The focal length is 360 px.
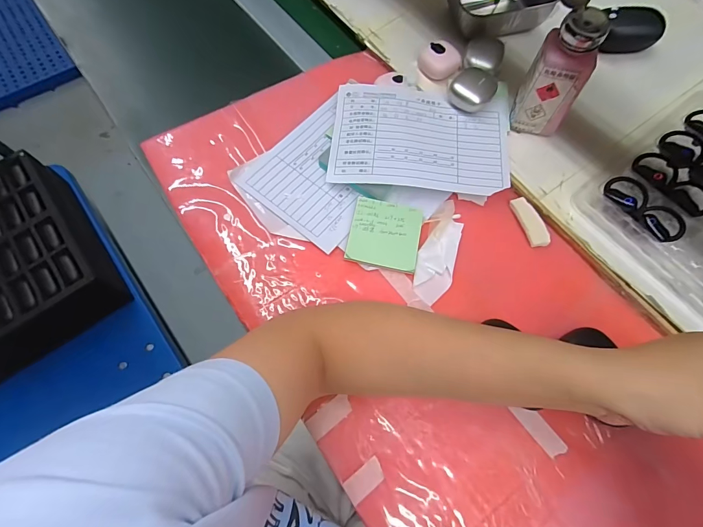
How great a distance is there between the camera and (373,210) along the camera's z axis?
40.7 cm

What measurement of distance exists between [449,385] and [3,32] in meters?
2.360

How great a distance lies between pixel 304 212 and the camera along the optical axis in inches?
16.30

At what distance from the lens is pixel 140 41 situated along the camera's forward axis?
1.836 ft

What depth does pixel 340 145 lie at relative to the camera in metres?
0.433

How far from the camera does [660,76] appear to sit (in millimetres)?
482

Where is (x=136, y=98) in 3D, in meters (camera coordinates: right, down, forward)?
(-0.318, -0.245, 0.539)

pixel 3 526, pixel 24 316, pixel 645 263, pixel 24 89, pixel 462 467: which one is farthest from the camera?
pixel 24 89

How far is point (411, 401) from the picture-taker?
1.140 feet

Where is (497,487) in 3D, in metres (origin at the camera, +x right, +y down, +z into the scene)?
(0.128, 0.196, 0.319)

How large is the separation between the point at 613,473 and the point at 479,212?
0.285 metres

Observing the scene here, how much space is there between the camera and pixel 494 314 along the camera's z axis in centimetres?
37.7

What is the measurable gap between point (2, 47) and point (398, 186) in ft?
6.885

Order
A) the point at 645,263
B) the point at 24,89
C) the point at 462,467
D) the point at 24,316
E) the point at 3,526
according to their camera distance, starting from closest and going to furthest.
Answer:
the point at 3,526
the point at 462,467
the point at 645,263
the point at 24,316
the point at 24,89

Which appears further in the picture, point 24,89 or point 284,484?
point 24,89

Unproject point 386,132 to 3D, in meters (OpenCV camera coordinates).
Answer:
(0.042, -0.156, 0.431)

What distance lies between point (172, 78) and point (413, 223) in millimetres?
462

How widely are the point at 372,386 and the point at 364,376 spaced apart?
1.0cm

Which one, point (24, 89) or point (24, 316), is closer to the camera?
point (24, 316)

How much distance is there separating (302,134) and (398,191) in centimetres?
14.4

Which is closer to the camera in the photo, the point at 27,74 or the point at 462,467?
the point at 462,467

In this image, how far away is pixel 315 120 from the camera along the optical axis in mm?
465

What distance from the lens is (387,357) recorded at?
0.927 feet
